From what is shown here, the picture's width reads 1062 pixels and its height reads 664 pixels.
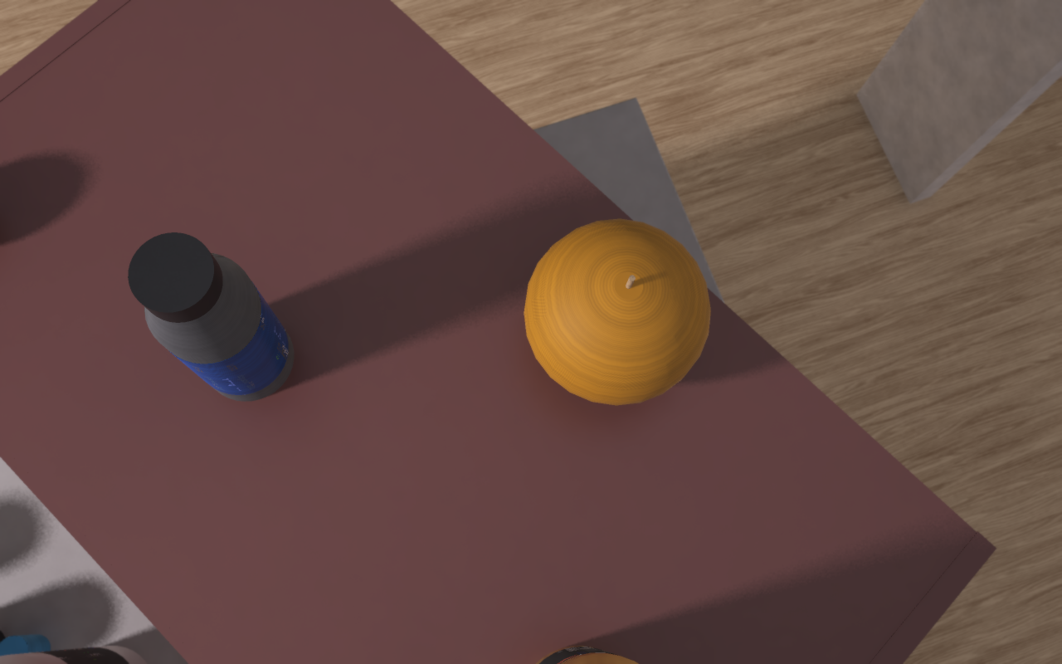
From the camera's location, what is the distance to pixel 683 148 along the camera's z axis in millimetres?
1691

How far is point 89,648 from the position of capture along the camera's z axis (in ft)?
2.54

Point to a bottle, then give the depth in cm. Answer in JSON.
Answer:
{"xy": [211, 316], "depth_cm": 37.6}

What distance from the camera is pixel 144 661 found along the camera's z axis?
32.77 inches

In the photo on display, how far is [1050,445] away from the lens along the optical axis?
1.59 metres

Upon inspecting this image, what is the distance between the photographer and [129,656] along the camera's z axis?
2.653ft

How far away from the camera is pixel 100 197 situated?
49.9 centimetres

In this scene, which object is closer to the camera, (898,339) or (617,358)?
(617,358)

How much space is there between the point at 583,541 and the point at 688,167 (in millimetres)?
1293

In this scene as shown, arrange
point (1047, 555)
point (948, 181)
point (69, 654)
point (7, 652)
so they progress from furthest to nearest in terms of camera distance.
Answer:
point (948, 181) > point (1047, 555) > point (7, 652) > point (69, 654)

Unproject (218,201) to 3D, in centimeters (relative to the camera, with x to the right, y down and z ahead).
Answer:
(-15.4, -6.4, 50.1)

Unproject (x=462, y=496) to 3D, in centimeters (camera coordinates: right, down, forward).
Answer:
(-3.2, 7.6, 46.8)

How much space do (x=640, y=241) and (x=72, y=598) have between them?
64.9 cm

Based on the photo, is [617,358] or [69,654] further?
[69,654]

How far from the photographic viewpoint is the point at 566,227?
50.6 cm

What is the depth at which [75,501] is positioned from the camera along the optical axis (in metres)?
0.46

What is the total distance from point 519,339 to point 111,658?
486 millimetres

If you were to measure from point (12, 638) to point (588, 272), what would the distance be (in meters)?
0.62
